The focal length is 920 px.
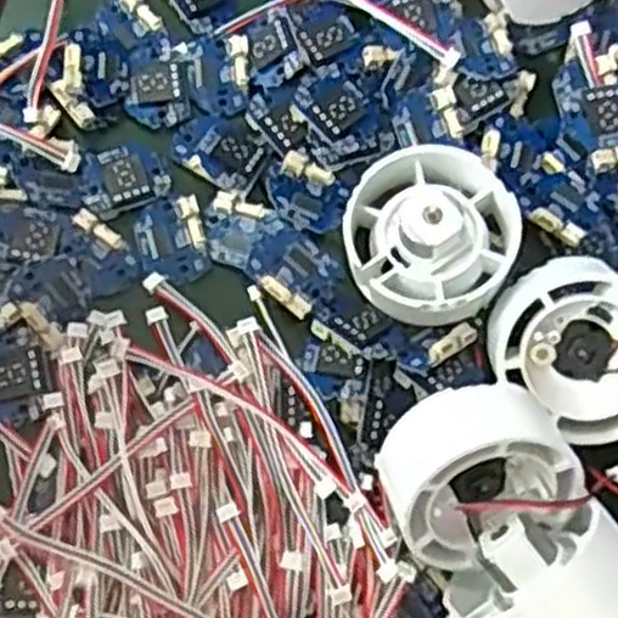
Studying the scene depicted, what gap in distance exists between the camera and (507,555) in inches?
10.49

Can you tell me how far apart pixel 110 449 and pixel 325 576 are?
0.243 ft

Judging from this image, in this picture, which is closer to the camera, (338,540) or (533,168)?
(338,540)

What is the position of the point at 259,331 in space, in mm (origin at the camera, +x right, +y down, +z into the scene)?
(-16, 7, 298)

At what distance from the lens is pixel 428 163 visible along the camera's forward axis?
0.303 m

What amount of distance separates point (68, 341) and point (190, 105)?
0.302 ft

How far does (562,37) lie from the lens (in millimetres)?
338

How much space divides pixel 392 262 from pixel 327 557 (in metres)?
0.093

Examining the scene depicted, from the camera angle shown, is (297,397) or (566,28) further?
(566,28)

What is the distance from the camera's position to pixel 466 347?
0.303 m

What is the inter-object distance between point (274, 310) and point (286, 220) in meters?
0.030

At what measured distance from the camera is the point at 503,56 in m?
0.327

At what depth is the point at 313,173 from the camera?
1.014 feet

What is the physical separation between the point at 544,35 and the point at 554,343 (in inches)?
4.78

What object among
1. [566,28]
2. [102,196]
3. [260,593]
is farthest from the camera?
[566,28]

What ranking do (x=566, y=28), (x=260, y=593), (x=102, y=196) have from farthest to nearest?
(x=566, y=28), (x=102, y=196), (x=260, y=593)

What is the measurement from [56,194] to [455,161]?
132 mm

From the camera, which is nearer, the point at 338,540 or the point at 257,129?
the point at 338,540

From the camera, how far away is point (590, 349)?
0.294 m

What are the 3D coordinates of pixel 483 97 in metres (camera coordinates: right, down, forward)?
(0.061, -0.074, 0.324)

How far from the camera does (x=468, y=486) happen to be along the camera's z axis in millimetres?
275

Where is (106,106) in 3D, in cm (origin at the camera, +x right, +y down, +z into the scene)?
(-6.9, -6.9, 30.6)

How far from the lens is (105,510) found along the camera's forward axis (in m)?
0.275
